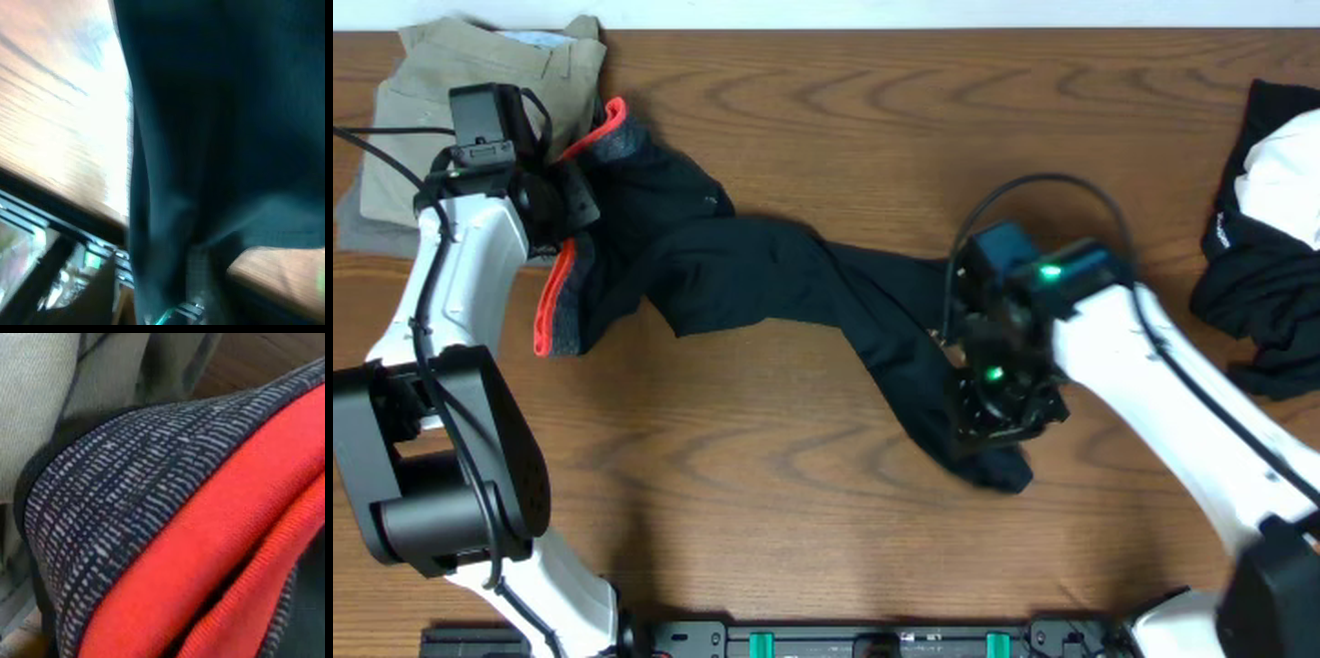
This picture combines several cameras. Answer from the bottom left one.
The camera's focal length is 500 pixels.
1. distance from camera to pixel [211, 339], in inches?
That's 7in.
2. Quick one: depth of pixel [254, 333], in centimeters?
Maybe 20cm.
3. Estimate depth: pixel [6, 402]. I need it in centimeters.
Close to 10cm.
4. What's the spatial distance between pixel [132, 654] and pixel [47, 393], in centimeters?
Somewhere around 6cm.
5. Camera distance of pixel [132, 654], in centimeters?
That's 7cm.
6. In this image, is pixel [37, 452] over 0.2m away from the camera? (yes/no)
No.
